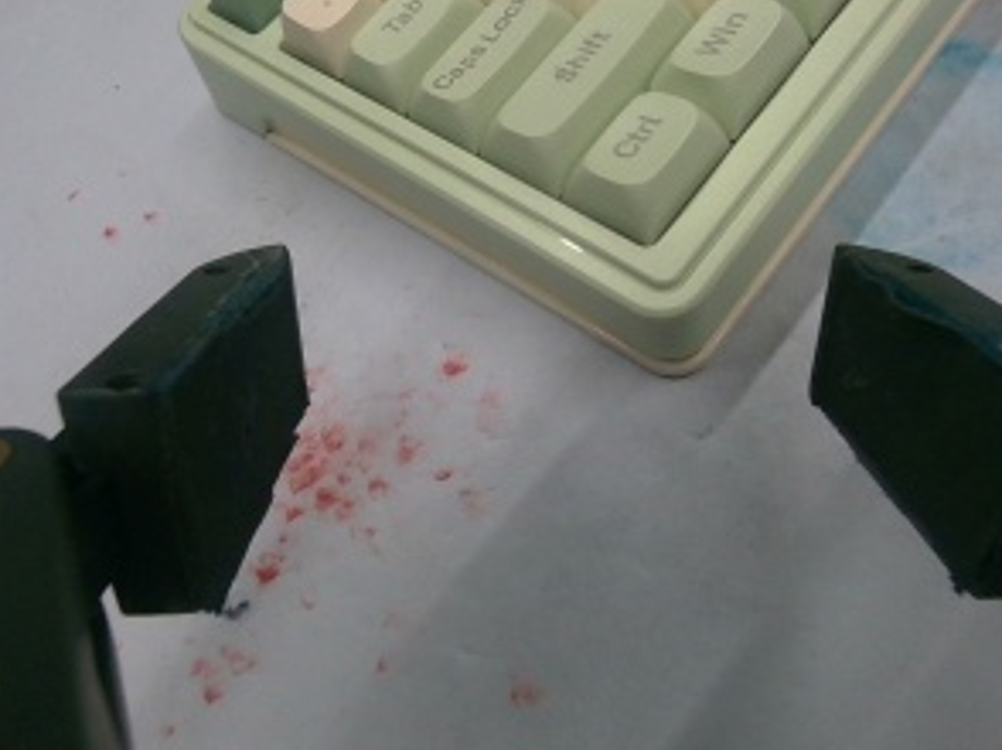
[request] The Ctrl key at pixel (659, 148) is how far from the camera, in centimeters? Roughly is fine. Digits only.
[reply] 11
[request] Tell me the distance from the camera to the keyboard. In centimeters, please. Roughly is fine. Digits only.
[reply] 12
[request] Find the true width of the Ctrl key at pixel (659, 148). In centimeters, please. Roughly is fine. Digits only.
[reply] 2
